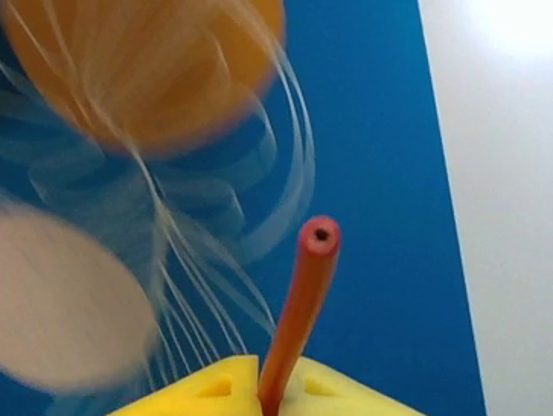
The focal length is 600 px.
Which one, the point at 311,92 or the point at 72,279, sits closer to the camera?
the point at 311,92

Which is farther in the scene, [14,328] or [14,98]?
[14,328]

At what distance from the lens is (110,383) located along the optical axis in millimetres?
483

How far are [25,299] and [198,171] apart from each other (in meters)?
0.185

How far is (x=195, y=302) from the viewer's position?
1.393 ft

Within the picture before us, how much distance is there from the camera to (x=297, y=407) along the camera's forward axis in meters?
0.077

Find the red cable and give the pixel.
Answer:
(302, 299)

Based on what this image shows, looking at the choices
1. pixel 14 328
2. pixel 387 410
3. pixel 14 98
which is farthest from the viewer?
pixel 14 328

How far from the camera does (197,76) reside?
1.099 ft

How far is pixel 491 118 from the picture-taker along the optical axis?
324 millimetres

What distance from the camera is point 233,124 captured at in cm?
34.8

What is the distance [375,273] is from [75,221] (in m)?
0.202

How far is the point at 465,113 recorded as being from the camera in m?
0.325

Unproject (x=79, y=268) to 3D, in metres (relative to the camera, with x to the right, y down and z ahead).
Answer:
(-0.139, 0.043, 0.423)

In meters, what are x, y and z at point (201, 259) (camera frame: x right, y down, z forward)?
(-0.050, 0.034, 0.403)

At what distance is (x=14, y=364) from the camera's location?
48.8cm

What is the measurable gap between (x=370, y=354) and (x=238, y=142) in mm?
182

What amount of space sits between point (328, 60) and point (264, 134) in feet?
0.191
